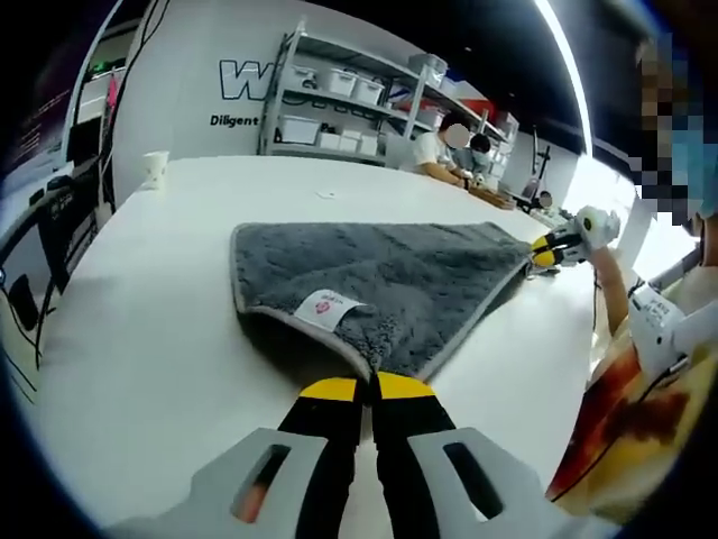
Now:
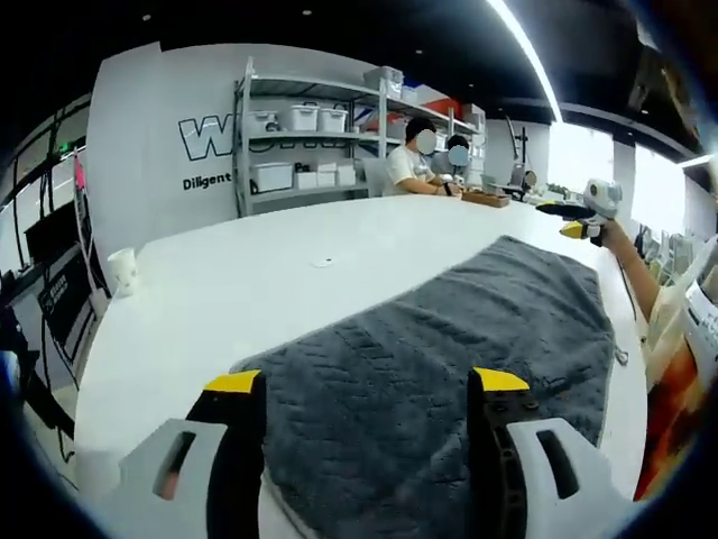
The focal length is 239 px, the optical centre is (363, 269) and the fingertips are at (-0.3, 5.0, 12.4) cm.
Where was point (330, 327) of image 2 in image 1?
[318, 223]
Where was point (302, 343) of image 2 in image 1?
[294, 225]
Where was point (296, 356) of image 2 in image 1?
[287, 229]
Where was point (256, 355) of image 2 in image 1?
[256, 225]
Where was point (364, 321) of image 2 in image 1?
[344, 227]
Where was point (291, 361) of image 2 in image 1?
[282, 230]
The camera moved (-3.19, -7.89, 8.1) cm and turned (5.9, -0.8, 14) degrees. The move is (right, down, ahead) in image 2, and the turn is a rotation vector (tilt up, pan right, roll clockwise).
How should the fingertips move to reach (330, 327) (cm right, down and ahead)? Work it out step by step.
Match in image 1: (318, 223)
Lens distortion: small
Without the rotation = (318, 223) rotated by (-5.9, 0.8, -14) degrees = (315, 260)
Parallax in y = 260 - 327 = -67 px
Pixels from centre = 260 - 269 = -9 px
Depth = (focal length * move down - pixels from centre * move ahead) / parallax = (239 * (-7.89) - (-9) * 8.1) / (-67) = (-1885.71 - (-72.9)) / (-67) = -1812.81 / (-67) = 27.1 cm
Right of the camera ≈ -3.9 cm
Down from the camera ≈ 6.8 cm
Offset = (right, down, depth) - fingertips = (-3.9, 6.8, 27.1) - (-0.3, 5.0, 12.4) = (-3.6, 1.8, 14.7) cm
Is that point where the fingertips would close? no
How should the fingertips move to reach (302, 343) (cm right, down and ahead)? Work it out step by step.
Match in image 1: (294, 225)
Lens distortion: small
Without the rotation = (294, 225) rotated by (-5.9, 0.8, -14) degrees = (293, 267)
Parallax in y = 267 - 343 = -76 px
Pixels from centre = 267 - 269 = -2 px
Depth = (focal length * move down - pixels from centre * move ahead) / parallax = (239 * (-7.89) - (-2) * 8.1) / (-76) = (-1885.71 - (-16.2)) / (-76) = -1869.51 / (-76) = 24.6 cm
Right of the camera ≈ -6.7 cm
Down from the camera ≈ 8.1 cm
Offset = (right, down, depth) - fingertips = (-6.7, 8.1, 24.6) - (-0.3, 5.0, 12.4) = (-6.4, 3.1, 12.2) cm
Is that point where the fingertips would close? no
